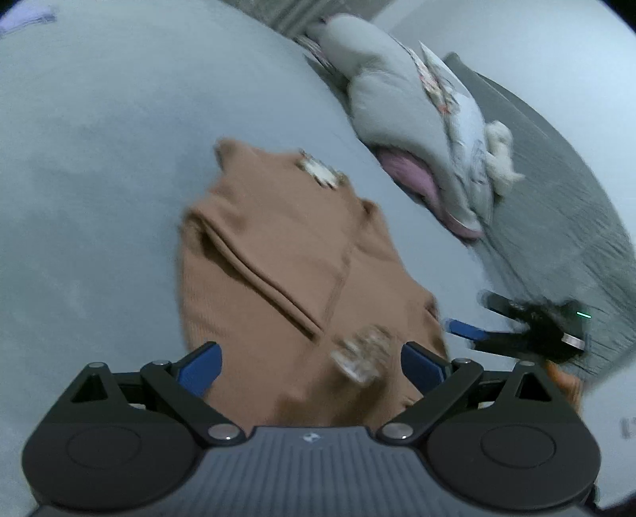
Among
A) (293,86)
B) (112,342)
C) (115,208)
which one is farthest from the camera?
(293,86)

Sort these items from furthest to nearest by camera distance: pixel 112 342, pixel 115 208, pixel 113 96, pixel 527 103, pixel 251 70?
pixel 527 103
pixel 251 70
pixel 113 96
pixel 115 208
pixel 112 342

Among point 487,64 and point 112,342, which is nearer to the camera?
point 112,342

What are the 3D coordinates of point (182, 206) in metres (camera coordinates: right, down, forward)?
(-0.104, -0.054, 0.219)

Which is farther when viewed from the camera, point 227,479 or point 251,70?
point 251,70

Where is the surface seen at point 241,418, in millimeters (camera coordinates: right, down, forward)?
(-41, 86, 158)

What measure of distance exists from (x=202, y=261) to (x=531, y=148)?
52.76 inches

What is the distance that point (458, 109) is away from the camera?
0.727m

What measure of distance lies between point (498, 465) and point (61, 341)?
7.31 inches

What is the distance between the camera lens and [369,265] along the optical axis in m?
0.349

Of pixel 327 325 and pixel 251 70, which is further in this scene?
pixel 251 70

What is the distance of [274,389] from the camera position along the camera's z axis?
0.588ft

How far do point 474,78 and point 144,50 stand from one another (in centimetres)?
160.8

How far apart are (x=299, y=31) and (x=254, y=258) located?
96.71 inches

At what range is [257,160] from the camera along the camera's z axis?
0.948 ft

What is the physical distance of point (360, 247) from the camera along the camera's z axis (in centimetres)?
36.8

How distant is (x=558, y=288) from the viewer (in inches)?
29.33

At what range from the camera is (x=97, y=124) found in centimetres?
18.9

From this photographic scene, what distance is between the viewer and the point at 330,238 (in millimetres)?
332

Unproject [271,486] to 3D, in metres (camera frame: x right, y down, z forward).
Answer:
(-0.007, 0.038, 0.043)

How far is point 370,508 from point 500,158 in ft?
3.644

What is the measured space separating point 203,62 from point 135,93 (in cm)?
21.7

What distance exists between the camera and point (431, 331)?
346 millimetres
